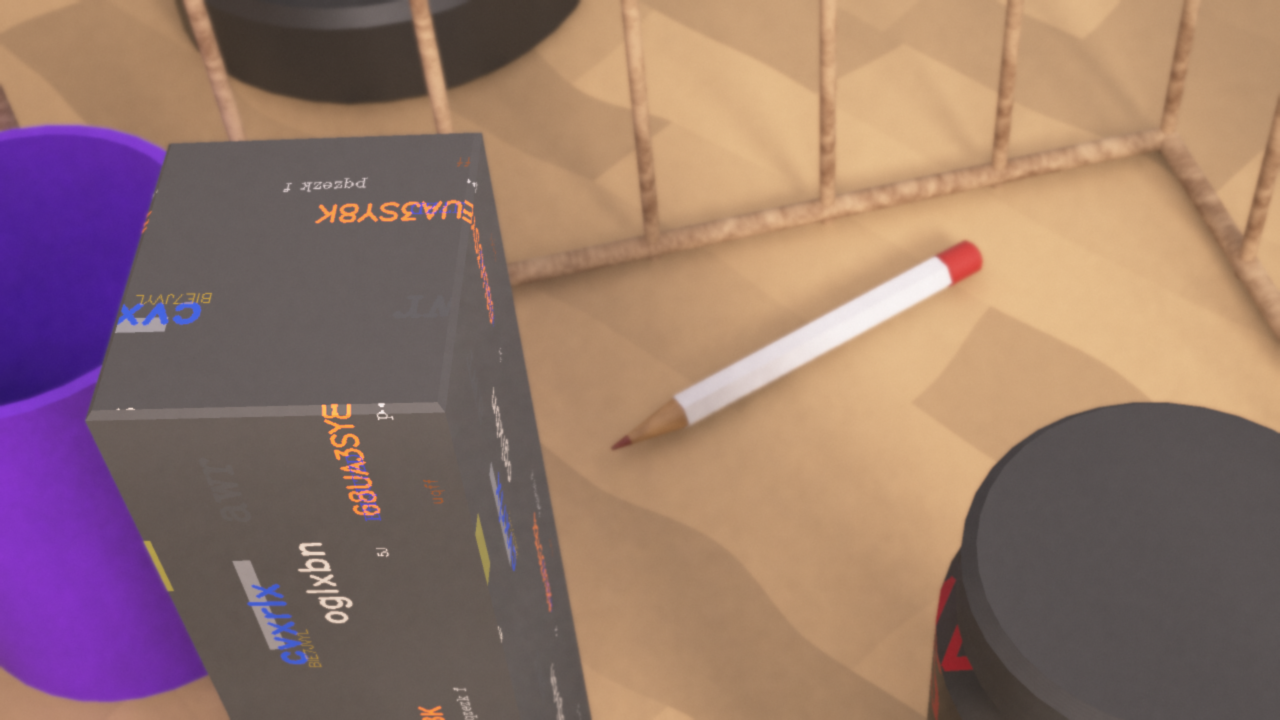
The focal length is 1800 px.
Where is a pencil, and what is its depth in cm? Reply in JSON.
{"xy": [809, 342], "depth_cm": 44.0}
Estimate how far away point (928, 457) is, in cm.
42.5
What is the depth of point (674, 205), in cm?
48.8
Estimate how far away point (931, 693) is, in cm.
26.6
